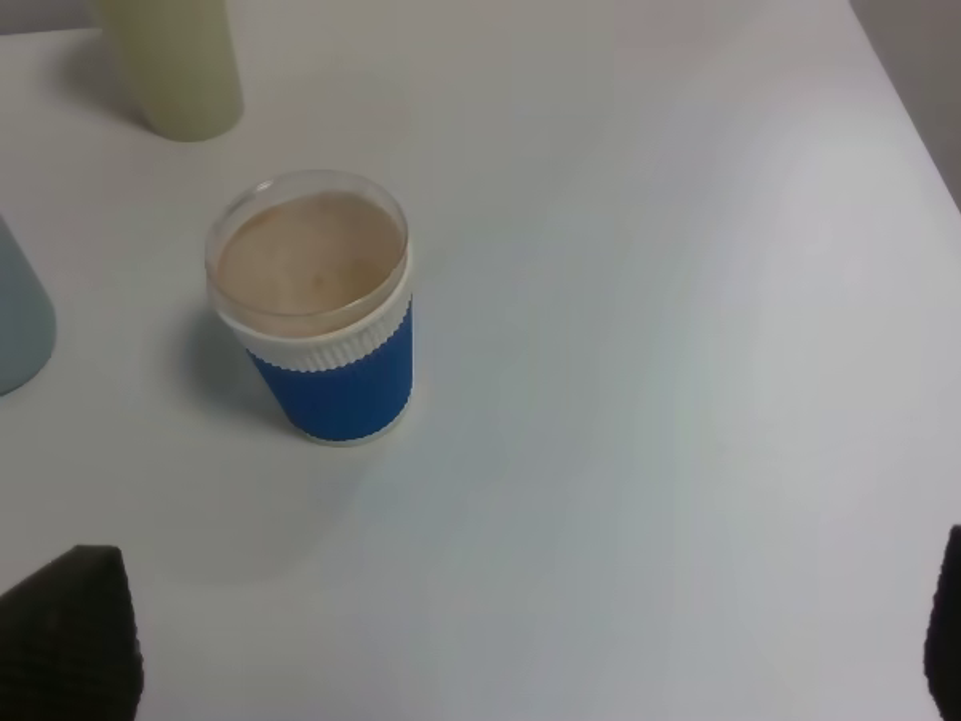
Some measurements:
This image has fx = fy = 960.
Is the separation between the bottle near (171,43) and the tool tip below 90 centimeters? Yes
With a tolerance of 4 centimeters, is the gripper pointed at the cup near (336,366)? No
